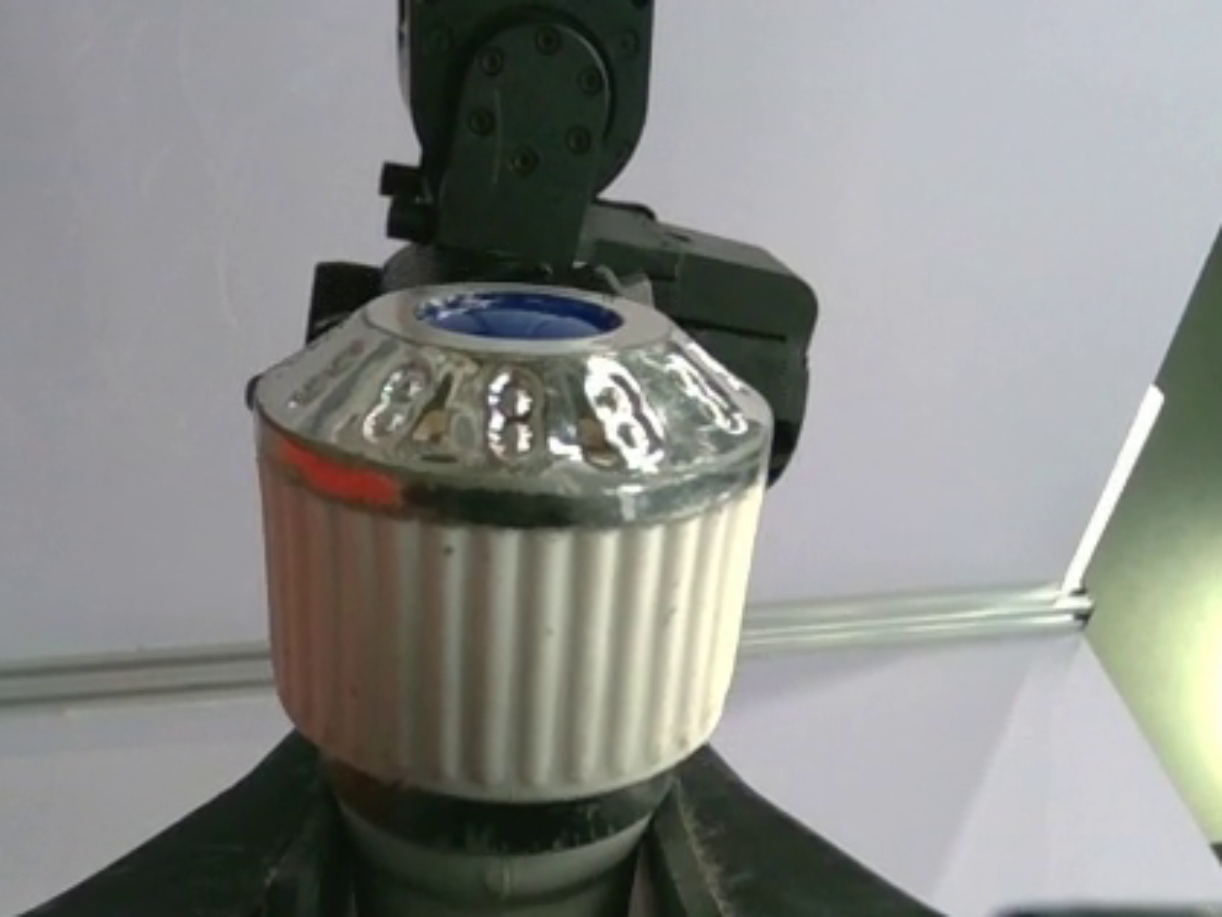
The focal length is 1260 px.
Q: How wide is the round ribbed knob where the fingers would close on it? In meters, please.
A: about 0.037 metres
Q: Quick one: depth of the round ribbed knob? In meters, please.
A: about 0.088 metres
